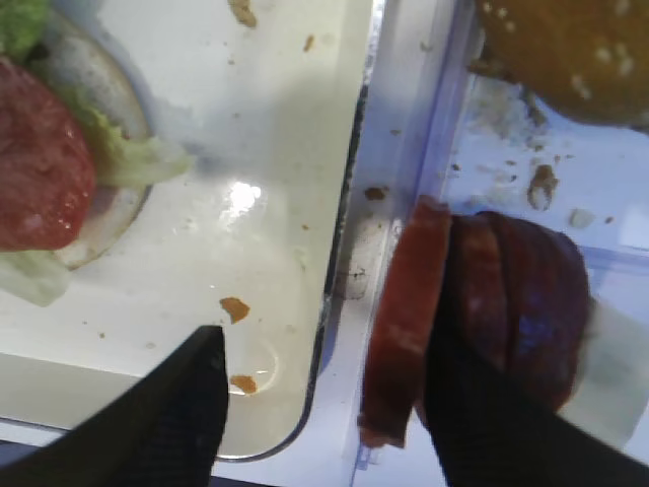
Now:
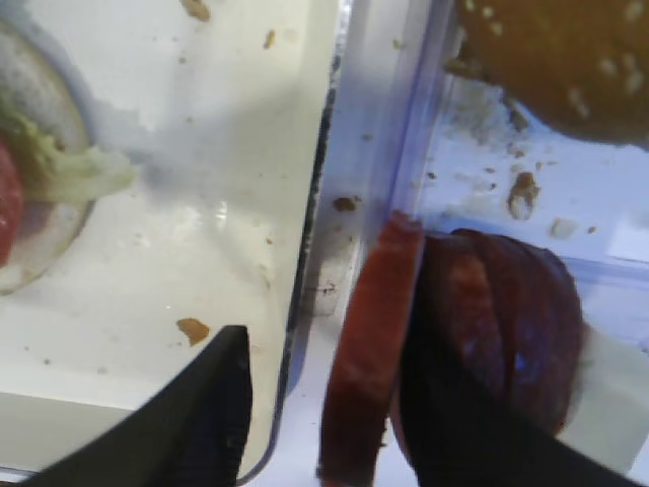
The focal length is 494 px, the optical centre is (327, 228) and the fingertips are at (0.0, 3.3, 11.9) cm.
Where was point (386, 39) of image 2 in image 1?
[414, 42]
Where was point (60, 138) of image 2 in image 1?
[126, 129]
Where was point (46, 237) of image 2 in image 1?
[108, 219]
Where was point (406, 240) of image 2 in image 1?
[436, 218]
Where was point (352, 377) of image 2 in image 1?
[392, 333]
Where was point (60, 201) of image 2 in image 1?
[123, 185]
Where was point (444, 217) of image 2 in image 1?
[468, 206]
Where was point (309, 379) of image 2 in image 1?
[339, 360]
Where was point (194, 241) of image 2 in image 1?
[237, 227]
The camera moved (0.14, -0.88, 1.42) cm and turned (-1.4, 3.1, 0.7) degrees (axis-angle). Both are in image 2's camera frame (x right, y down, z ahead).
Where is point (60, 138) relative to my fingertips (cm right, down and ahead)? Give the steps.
Same point in image 1: (126, 129)
Lens distortion: small
Without the rotation = (126, 129) rotated by (1.4, -3.1, -0.7) degrees = (92, 117)
Disparity in x = 92 − 60 = 32 px
Pixels from centre = 92 − 327 = -235 px
Depth = (focal length × move right − pixels from centre × move ahead) / disparity = (494 × 0.14 − (-235) × 1.42) / 32 = (69.16 − (-333.7)) / 32 = 402.86 / 32 = 12.6 cm
Right of the camera = (x − centre x) × depth / focal length = (60 − 327) × 12.6 / 494 = -6.8 cm
Down from the camera = (y − centre y) × depth / focal length = (138 − 228) × 12.6 / 494 = -2.3 cm
From the fingertips = (right, down, depth) − fingertips = (-6.8, -2.3, 12.6) − (0.0, 3.3, 11.9) = (-6.8, -5.6, 0.7) cm
Between the fingers? no
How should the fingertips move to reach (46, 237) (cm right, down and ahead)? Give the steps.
Same point in image 1: (108, 219)
Lens distortion: small
Without the rotation = (108, 219) rotated by (1.4, -3.1, -0.7) degrees = (75, 209)
Disparity in x = 75 − 46 = 29 px
Pixels from centre = 75 − 327 = -252 px
Depth = (focal length × move right − pixels from centre × move ahead) / disparity = (494 × 0.14 − (-252) × 1.42) / 29 = (69.16 − (-357.84)) / 29 = 427 / 29 = 14.7 cm
Right of the camera = (x − centre x) × depth / focal length = (46 − 327) × 14.7 / 494 = -8.4 cm
Down from the camera = (y − centre y) × depth / focal length = (237 − 228) × 14.7 / 494 = 0.3 cm
From the fingertips = (right, down, depth) − fingertips = (-8.4, 0.3, 14.7) − (0.0, 3.3, 11.9) = (-8.4, -3.0, 2.8) cm
Between the fingers? no
